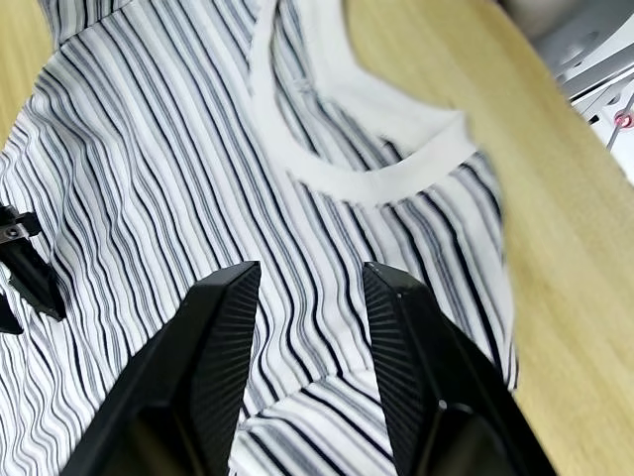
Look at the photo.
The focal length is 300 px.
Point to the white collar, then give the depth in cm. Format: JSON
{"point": [371, 186], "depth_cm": 15.1}

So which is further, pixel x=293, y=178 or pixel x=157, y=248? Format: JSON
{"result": "pixel x=157, y=248"}

